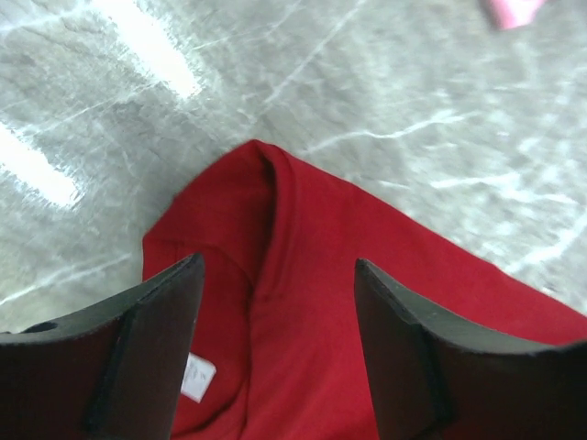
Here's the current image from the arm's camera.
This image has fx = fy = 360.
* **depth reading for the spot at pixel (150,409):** 9.6 centimeters.
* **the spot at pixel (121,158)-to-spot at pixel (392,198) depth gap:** 6.8 centimeters.
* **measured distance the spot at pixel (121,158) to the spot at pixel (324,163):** 10.7 centimeters.
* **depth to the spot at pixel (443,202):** 25.3 centimeters.
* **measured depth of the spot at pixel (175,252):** 18.4 centimeters.
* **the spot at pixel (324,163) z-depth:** 20.8 centimeters.
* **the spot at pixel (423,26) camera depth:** 20.6 centimeters.
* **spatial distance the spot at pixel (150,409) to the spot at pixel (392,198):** 18.5 centimeters.
